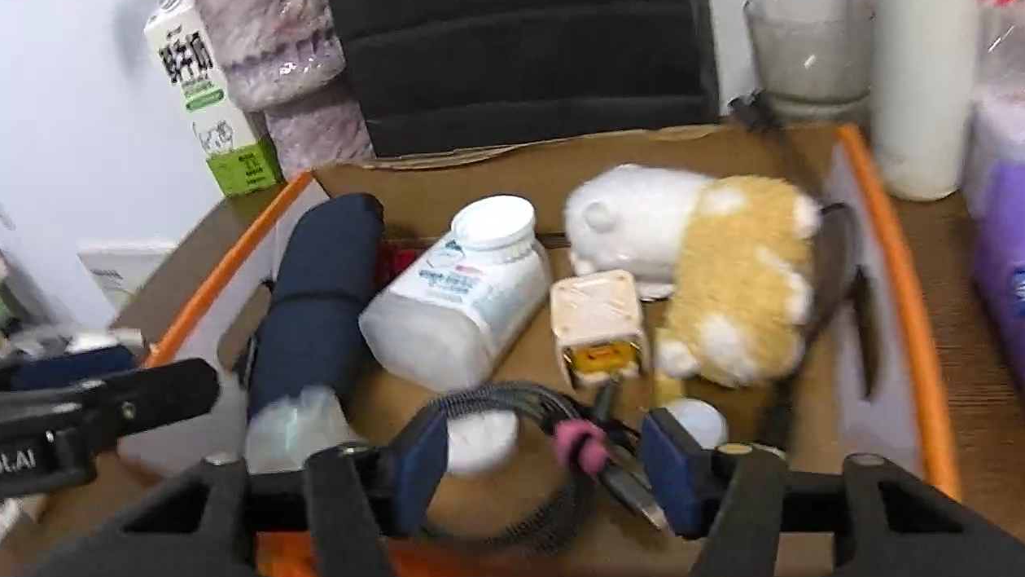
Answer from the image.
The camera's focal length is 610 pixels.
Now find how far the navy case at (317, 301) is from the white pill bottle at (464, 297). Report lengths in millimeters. Around 76mm, point to point.
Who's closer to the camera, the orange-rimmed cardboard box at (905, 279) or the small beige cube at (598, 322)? The orange-rimmed cardboard box, I think.
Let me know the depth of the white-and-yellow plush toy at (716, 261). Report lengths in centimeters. The depth is 23.8cm.
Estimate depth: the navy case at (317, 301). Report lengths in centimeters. 28.7cm.
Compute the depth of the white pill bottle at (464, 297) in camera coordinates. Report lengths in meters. Somewhere near 0.279m.
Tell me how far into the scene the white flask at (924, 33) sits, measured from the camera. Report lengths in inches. Somewhere near 10.3in.
